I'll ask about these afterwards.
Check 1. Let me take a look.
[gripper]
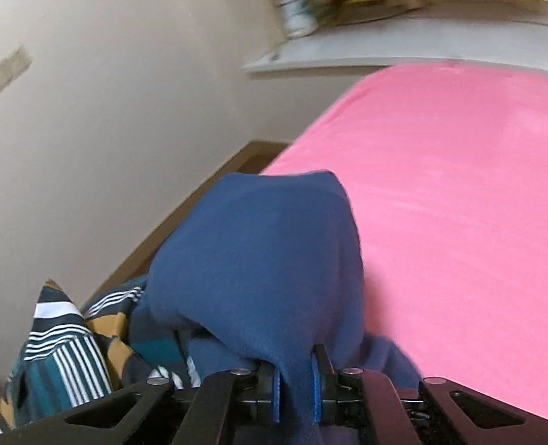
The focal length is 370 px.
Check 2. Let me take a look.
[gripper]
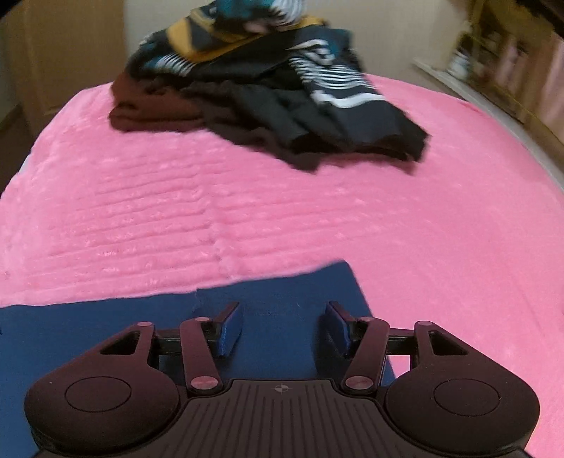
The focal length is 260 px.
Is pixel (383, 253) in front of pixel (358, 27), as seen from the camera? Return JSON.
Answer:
{"value": true}
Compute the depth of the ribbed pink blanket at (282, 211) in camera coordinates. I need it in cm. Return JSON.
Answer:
{"value_cm": 24.7}
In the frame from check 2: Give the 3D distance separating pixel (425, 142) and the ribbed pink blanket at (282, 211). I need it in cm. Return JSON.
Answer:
{"value_cm": 23.4}
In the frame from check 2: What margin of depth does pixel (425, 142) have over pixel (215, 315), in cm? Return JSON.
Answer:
{"value_cm": 13.1}
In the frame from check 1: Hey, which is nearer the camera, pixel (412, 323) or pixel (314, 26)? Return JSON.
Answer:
{"value": "pixel (412, 323)"}
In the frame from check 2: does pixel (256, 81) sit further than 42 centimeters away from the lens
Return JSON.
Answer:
{"value": false}
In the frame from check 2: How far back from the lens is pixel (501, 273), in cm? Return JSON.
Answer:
{"value_cm": 24.2}
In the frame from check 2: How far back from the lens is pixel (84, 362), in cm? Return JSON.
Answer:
{"value_cm": 5.2}
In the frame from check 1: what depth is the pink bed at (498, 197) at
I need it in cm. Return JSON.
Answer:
{"value_cm": 52.6}
